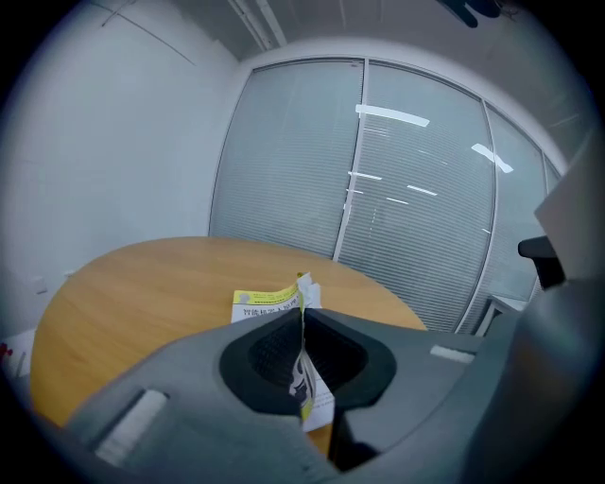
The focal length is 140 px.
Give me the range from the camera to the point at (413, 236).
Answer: I'd say 0.740 m.
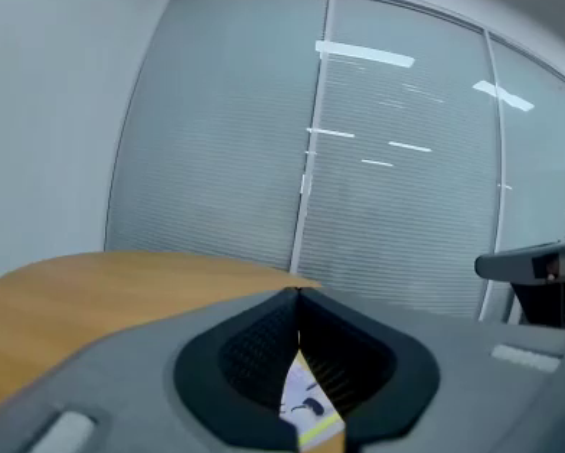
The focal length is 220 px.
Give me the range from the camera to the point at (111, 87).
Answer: I'd say 0.988 m.
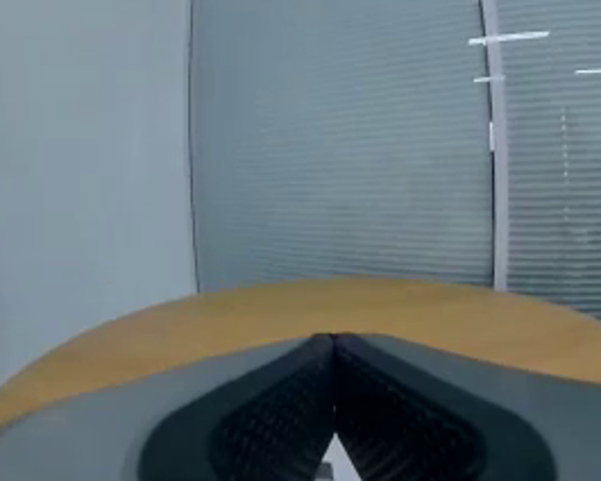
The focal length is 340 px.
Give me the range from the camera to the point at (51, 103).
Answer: I'd say 1.027 m.
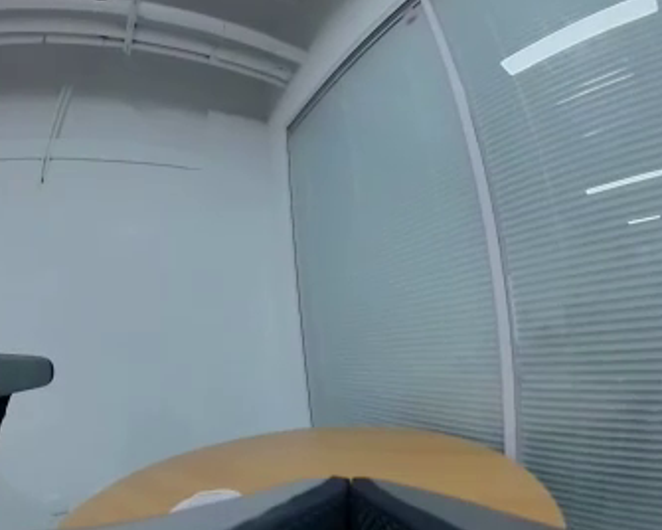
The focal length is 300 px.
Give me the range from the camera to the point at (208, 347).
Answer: I'd say 1.523 m.
